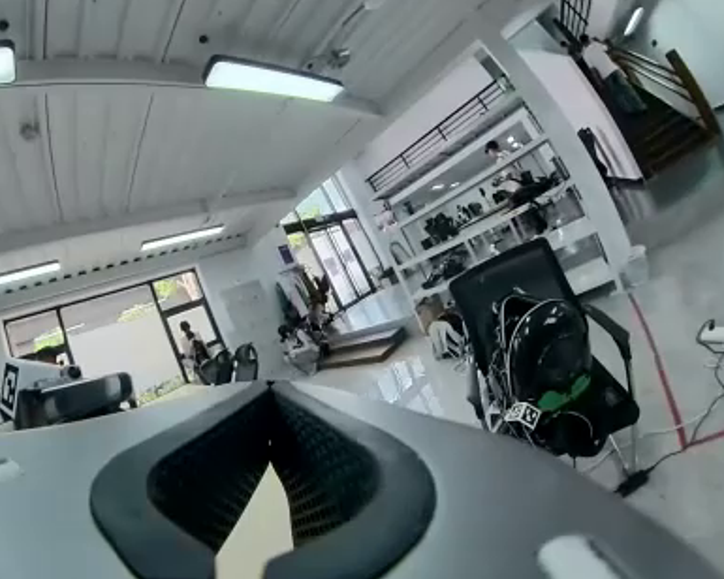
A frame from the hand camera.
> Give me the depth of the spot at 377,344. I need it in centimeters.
396.0 centimeters
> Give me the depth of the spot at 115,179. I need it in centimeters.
174.5 centimeters
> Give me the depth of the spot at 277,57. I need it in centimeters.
159.7 centimeters
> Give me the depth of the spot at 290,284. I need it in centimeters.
564.5 centimeters
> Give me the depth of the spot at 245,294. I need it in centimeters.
471.2 centimeters
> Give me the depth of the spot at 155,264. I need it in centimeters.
394.6 centimeters
